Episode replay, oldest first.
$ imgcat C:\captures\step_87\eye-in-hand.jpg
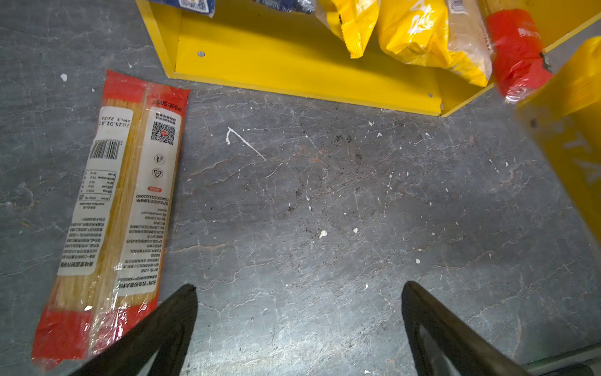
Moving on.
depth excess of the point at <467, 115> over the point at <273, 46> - 0.114 m
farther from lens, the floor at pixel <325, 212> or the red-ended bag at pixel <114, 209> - the floor
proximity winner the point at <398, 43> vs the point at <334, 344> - the point at <398, 43>
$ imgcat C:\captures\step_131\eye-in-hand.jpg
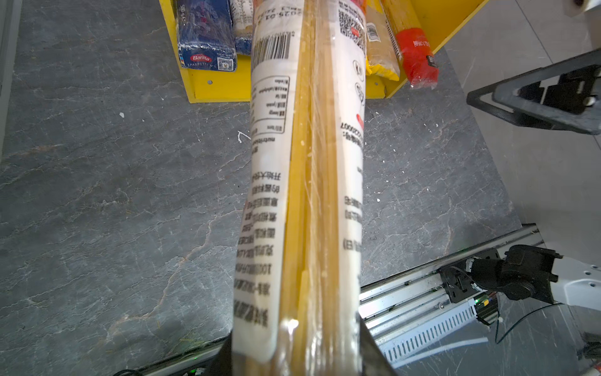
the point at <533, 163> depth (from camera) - 0.617 m
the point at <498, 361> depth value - 0.462 m
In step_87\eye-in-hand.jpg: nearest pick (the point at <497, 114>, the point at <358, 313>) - the point at <358, 313>
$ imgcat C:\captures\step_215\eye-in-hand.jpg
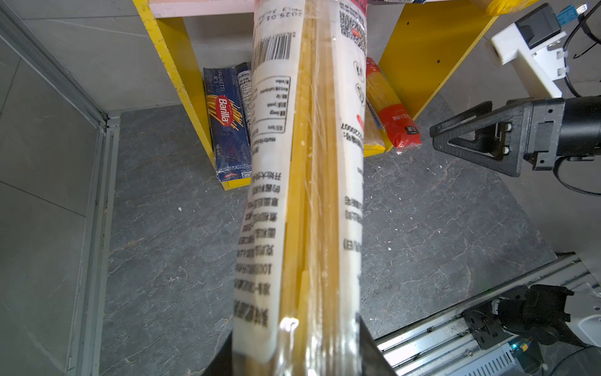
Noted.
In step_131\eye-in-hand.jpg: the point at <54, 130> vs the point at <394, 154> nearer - the point at <54, 130>
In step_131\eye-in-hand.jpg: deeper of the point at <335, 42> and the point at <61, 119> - the point at <61, 119>
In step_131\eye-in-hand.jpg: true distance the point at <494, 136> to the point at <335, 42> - 0.856 m
